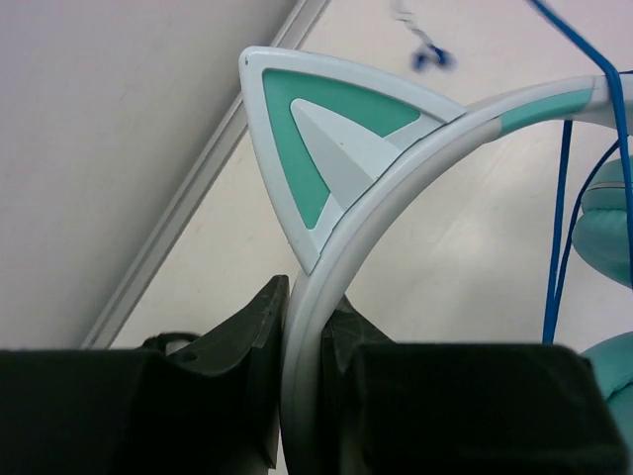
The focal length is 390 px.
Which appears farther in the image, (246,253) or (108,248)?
(108,248)

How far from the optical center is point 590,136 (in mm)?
425

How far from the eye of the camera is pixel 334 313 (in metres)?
0.10

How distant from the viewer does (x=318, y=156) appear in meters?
0.10

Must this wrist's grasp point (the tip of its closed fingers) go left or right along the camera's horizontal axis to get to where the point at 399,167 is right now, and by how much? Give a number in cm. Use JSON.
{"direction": "right", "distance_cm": 2.5}

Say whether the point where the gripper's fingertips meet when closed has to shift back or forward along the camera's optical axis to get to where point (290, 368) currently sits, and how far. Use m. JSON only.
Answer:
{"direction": "back", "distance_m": 0.054}

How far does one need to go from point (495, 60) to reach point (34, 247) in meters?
0.61

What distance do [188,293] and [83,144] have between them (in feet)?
0.74

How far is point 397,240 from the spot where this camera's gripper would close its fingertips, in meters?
0.34

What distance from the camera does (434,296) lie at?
0.45 metres

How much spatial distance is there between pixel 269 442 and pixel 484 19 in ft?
1.79

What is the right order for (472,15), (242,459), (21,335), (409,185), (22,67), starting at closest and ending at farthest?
(242,459) < (409,185) < (22,67) < (472,15) < (21,335)

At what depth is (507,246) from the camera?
43.5 centimetres

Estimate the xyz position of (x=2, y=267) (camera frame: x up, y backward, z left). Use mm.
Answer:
(-29, -450, 374)

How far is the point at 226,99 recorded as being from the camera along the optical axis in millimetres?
584

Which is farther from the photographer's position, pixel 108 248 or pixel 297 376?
pixel 108 248

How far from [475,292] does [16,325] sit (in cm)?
58.7

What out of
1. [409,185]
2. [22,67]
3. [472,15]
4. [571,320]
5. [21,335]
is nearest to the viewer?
[409,185]

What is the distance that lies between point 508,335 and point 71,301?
0.59m

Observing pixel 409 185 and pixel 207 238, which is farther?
pixel 207 238

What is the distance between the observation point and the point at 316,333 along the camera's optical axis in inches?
3.76

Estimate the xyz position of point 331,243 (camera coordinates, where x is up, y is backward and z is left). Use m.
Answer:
(0.000, -0.094, -0.003)

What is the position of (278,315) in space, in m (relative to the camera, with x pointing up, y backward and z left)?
(-0.020, -0.108, 0.011)

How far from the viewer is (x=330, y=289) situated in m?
0.10

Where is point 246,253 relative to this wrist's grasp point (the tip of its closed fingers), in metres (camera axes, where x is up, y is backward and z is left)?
(0.002, -0.374, 0.092)

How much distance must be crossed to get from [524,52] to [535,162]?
0.448 ft

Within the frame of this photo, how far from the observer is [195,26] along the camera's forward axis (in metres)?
0.48
